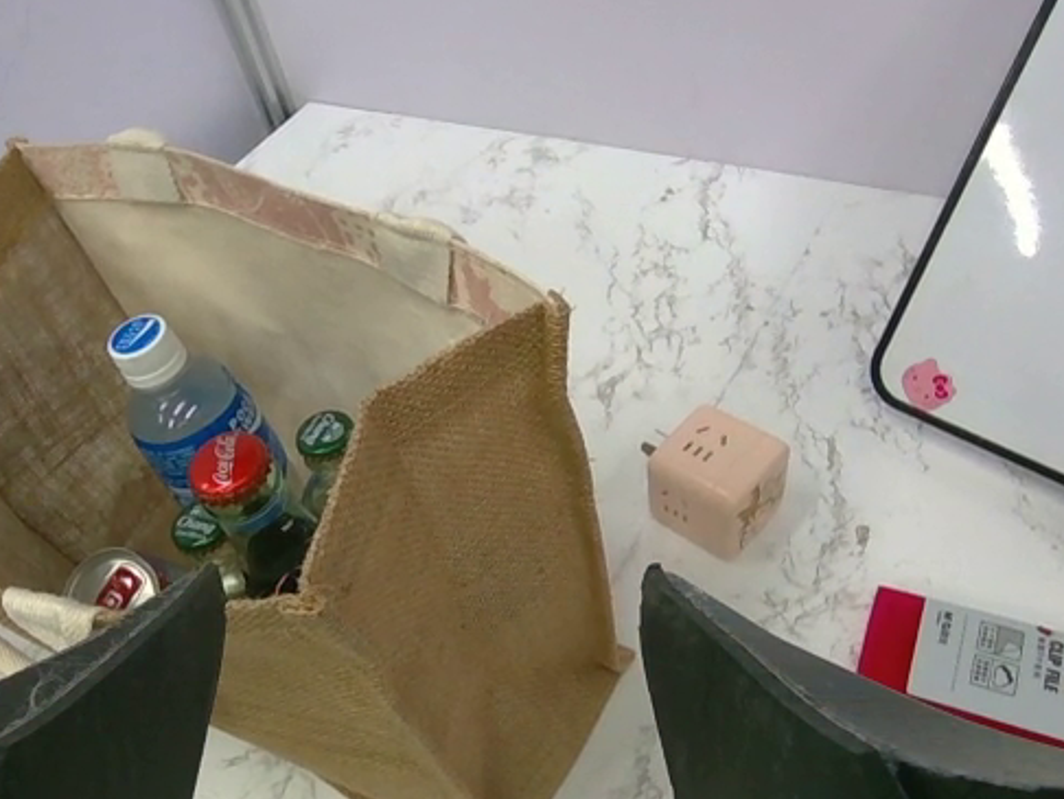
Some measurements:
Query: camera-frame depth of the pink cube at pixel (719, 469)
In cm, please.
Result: The pink cube at pixel (719, 469) sits about 45.9 cm away.
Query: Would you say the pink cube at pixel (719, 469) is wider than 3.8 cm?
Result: Yep
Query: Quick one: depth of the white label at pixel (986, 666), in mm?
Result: It's roughly 406 mm from the lens.
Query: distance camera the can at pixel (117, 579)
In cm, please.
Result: Close to 40.1 cm.
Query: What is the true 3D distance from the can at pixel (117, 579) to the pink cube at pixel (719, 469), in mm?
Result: It's about 311 mm.
